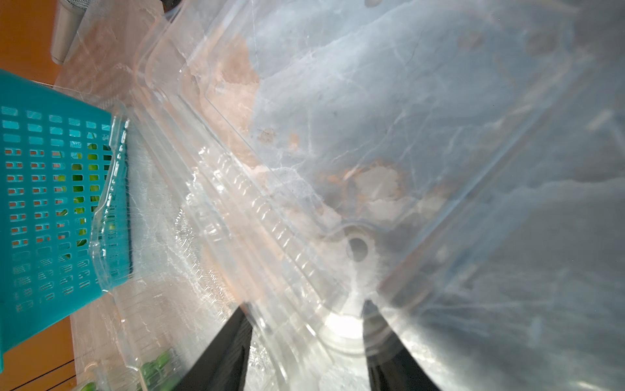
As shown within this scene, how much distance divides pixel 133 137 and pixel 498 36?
1.081 ft

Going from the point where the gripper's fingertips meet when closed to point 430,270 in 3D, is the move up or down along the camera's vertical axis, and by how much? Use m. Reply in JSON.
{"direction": "up", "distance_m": 0.019}

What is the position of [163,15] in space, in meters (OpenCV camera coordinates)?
(-0.136, -0.157, 0.209)

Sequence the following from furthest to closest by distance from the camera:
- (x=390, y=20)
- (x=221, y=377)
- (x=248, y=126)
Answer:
(x=248, y=126) > (x=390, y=20) > (x=221, y=377)

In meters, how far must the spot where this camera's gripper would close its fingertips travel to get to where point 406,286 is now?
0.047

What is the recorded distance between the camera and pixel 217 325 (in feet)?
0.603

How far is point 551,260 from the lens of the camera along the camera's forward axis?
0.074m

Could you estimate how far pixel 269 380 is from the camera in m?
0.152

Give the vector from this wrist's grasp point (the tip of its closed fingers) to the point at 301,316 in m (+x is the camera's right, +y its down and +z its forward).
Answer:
(-0.003, 0.021, 0.039)

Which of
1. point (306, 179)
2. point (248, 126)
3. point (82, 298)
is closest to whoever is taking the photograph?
point (306, 179)

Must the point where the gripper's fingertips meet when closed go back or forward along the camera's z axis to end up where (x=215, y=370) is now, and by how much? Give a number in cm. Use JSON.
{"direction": "back", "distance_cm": 3.3}

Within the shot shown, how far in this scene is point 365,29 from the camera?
10.5 cm

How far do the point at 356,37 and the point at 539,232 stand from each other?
0.105 metres

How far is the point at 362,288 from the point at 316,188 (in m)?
0.054

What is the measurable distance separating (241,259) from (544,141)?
0.169m

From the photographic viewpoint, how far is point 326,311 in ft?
0.407

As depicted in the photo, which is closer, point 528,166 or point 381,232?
point 528,166

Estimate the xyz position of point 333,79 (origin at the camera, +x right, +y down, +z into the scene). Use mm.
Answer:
(14, -55, 115)

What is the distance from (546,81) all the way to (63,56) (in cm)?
69.3

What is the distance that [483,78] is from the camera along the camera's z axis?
0.267 ft

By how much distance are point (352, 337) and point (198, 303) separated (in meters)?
0.149

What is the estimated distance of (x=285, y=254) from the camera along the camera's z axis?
139 mm

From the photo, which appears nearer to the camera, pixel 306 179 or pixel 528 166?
pixel 528 166

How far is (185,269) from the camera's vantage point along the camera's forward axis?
0.208 meters

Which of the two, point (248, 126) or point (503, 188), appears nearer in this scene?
point (503, 188)

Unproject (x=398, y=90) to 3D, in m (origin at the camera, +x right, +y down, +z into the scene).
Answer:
(0.042, -0.042, 0.098)

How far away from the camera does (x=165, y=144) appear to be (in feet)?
0.719
